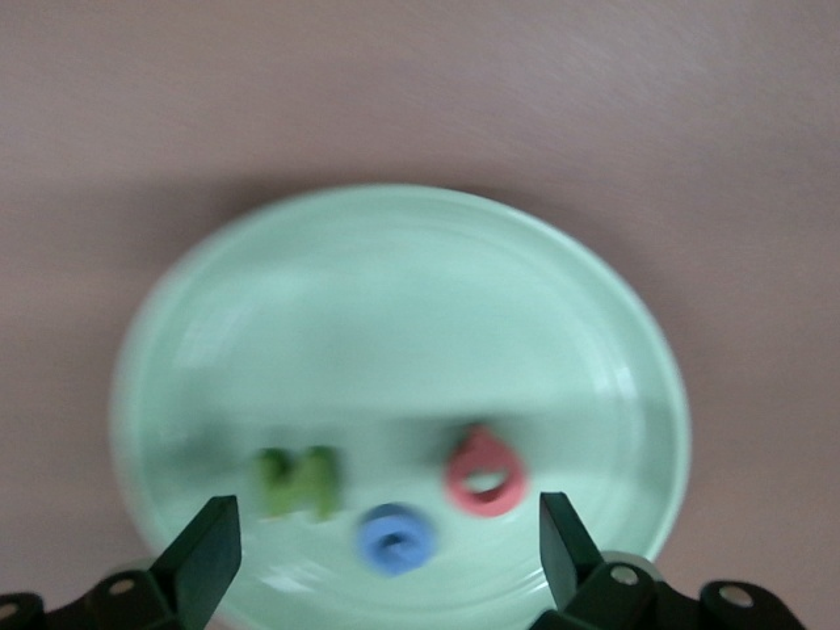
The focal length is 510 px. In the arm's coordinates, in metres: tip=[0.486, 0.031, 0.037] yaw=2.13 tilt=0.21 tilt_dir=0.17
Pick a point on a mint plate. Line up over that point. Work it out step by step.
Mint plate: pixel (395, 315)
Where the gripper would land: (401, 443)
Gap right in the picture: about -0.001 m
Gap up in the picture: about 0.053 m
Picture right, in the arm's axes = (cos(yaw), sin(yaw)) = (cos(2.13), sin(2.13)) = (-0.531, 0.848)
Picture up, in the arm's axes = (-sin(yaw), cos(yaw)) = (-0.848, -0.531)
Move = gap right * picture right + gap up * picture up = -0.001 * (-0.531, 0.848) + 0.053 * (-0.848, -0.531) = (-0.044, -0.029) m
Goal = tip + move = (0.486, 0.031) + (-0.044, -0.029) = (0.442, 0.002) m
Length of the move = sqrt((-0.044)^2 + (-0.029)^2) = 0.053 m
Lined up already (within 0.02 m)? 0.053 >= 0.02, so no
